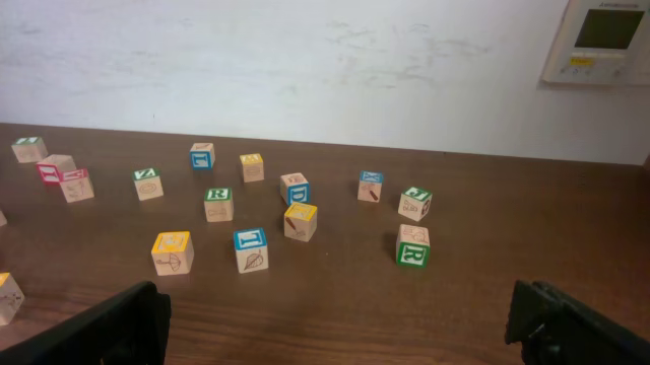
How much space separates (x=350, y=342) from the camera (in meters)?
0.27

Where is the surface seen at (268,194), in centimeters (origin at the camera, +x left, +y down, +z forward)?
(7.5, 1.8, 46.1)

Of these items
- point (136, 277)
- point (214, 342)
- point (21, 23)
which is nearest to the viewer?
point (214, 342)

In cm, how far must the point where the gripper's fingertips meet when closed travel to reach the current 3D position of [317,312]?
21.5

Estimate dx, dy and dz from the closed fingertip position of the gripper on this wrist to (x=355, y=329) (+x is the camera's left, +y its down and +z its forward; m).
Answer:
(-0.029, 0.091, 0.186)

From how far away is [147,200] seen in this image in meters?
0.43

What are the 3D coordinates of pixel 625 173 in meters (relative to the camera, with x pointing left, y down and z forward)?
(-0.521, -0.013, 0.561)

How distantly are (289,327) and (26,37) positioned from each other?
67.1cm

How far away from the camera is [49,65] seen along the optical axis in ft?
1.91

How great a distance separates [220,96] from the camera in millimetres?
592

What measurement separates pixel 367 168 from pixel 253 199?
0.20 meters

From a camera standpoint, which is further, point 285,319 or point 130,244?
point 130,244

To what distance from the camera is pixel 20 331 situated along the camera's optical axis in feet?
0.88

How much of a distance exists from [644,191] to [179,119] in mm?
790

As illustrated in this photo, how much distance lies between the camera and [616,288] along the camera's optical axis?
332 mm

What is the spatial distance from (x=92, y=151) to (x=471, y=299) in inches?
23.88

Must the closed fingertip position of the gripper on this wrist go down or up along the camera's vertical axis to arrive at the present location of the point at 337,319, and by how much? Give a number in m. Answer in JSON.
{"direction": "down", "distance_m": 0.087}

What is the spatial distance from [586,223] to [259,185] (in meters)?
0.44

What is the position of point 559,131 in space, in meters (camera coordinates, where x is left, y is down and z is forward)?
(-0.417, -0.089, 0.575)

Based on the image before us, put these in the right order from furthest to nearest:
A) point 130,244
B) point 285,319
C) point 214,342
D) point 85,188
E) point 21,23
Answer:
point 21,23 → point 85,188 → point 130,244 → point 285,319 → point 214,342

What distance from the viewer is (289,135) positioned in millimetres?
619

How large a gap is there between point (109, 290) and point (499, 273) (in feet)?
1.27

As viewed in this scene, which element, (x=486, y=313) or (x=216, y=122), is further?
(x=216, y=122)

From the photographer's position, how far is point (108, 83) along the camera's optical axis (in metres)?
0.59

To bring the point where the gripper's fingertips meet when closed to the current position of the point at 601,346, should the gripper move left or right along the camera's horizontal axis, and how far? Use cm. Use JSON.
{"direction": "right", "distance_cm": 5.1}

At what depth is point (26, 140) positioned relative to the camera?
0.51 m

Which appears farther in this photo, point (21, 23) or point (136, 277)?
point (21, 23)
